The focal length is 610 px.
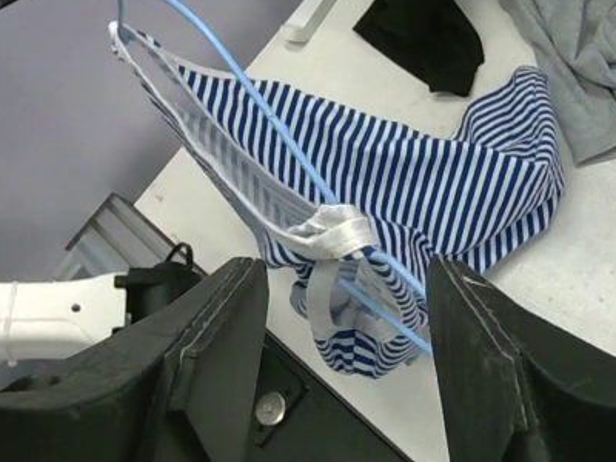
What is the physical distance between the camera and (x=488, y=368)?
3.59 inches

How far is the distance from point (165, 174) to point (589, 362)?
2.389 feet

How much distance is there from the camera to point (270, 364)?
0.591m

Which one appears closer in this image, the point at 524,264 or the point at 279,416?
the point at 524,264

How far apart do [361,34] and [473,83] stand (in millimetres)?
166

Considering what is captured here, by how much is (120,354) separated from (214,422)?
0.070ft

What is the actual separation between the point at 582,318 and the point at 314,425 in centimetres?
24.7

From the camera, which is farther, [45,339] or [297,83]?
[297,83]

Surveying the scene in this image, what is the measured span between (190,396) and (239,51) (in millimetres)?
771

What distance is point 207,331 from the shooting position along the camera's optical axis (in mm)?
99

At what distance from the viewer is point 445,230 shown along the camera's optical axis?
0.494 m

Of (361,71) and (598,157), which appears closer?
(598,157)

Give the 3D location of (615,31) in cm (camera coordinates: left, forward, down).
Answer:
(-27.2, 50.7, -17.6)

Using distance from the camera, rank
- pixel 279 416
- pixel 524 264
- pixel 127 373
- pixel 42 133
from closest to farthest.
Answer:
1. pixel 127 373
2. pixel 524 264
3. pixel 279 416
4. pixel 42 133

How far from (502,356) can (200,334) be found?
1.80 inches

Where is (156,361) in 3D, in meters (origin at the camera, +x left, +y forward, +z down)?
(0.020, 0.085, 0.018)

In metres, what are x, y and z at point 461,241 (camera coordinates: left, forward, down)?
(-0.127, 0.498, 0.008)

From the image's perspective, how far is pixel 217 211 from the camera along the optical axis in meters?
0.707

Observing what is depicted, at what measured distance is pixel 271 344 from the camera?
60.5 cm

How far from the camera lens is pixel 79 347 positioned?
0.490 meters

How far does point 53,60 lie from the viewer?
653 mm

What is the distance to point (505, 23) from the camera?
63.0 cm

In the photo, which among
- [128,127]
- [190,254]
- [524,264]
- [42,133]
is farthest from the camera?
[128,127]
